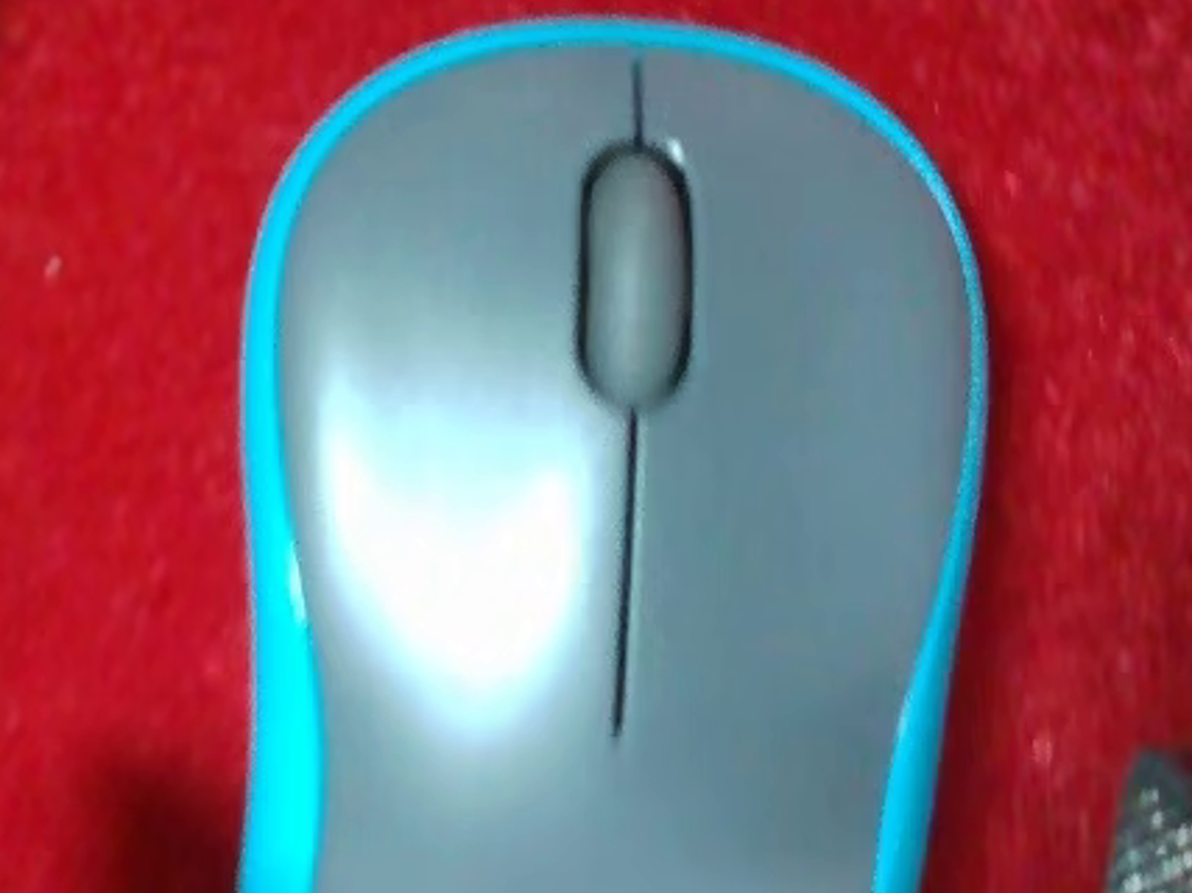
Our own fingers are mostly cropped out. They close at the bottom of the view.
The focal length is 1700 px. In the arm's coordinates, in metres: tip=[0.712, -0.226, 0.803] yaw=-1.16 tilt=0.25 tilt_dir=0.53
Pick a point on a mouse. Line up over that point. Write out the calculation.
Mouse: at (615, 316)
Going straight down, the gripper lands at: (442, 871)
Offset right in the image ≈ 0.012 m
Offset up in the image ≈ 0.040 m
Image right, in the arm's axes = (cos(yaw), sin(yaw)) = (cos(-1.16), sin(-1.16)) = (0.399, -0.917)
Image up, in the arm's axes = (-sin(yaw), cos(yaw)) = (0.917, 0.399)
Move = offset right × image right + offset up × image up = 0.012 × (0.399, -0.917) + 0.040 × (0.917, 0.399) = (0.041, 0.005) m
New position = tip + move = (0.712, -0.226) + (0.041, 0.005) = (0.753, -0.221) m
Distance to move = √(0.041² + 0.005²) = 0.041 m
Already lined up (within 0.02 m)? 0.041 ≥ 0.02, so no
